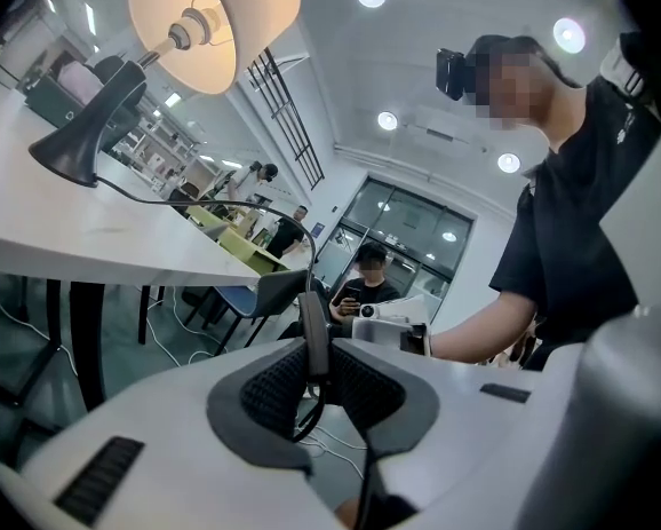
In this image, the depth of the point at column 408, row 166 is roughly 13.8 feet.
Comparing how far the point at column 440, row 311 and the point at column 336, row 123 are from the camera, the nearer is the point at column 440, row 311.
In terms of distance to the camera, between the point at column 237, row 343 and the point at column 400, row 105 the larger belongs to the point at column 400, row 105.
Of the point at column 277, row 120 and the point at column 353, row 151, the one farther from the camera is the point at column 353, row 151.
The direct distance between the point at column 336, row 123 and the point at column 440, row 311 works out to 19.2 feet.
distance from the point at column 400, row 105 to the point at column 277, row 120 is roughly 9.4 feet
